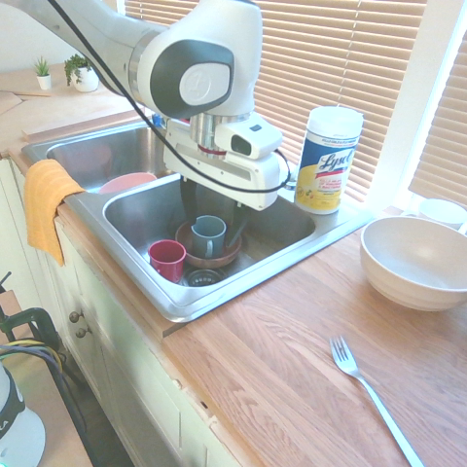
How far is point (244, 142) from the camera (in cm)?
48.2
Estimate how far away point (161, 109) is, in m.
0.423
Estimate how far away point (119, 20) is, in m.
0.449
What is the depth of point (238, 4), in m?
0.413
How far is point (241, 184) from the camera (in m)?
0.532
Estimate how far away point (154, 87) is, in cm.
40.0
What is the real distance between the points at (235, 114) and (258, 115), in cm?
5.1
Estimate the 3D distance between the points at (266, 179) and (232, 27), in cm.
18.1
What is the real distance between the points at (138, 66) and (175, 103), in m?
0.054
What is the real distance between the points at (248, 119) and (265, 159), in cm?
5.7
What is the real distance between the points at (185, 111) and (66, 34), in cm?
15.8
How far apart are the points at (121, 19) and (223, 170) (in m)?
0.227
